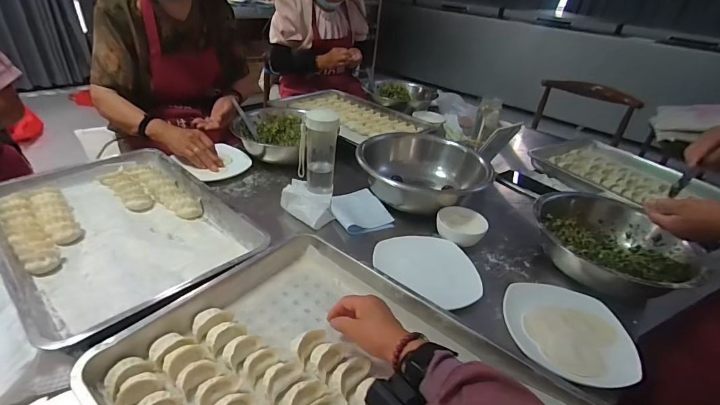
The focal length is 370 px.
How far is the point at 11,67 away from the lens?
836mm

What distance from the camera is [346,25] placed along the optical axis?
1.731 meters

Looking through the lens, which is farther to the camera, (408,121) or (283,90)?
(283,90)

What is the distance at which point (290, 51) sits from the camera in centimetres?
164.8

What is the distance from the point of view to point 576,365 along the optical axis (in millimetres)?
540

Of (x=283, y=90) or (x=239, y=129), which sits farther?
(x=283, y=90)

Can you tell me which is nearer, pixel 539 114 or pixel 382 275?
pixel 382 275

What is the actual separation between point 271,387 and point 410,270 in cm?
33.4

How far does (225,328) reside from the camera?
506 millimetres

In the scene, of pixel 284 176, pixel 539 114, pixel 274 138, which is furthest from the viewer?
pixel 539 114

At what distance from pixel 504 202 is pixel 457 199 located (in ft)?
0.829

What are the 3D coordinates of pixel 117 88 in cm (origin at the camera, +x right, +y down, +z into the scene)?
(-65.4, -30.7, 98.7)

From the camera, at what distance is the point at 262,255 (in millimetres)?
608

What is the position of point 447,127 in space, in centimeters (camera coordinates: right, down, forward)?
(30.8, -26.4, 132.9)

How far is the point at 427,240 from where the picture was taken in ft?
2.403

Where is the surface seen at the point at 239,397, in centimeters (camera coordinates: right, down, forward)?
(-14.2, 23.0, 43.2)

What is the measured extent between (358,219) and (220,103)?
0.628 meters

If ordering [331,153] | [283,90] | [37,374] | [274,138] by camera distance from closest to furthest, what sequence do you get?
1. [37,374]
2. [331,153]
3. [274,138]
4. [283,90]

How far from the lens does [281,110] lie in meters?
1.112

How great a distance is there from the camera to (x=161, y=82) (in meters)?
1.091

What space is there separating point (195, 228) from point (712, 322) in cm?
91.6

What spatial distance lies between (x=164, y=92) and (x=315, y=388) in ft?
3.295

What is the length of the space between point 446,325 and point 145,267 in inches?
19.60
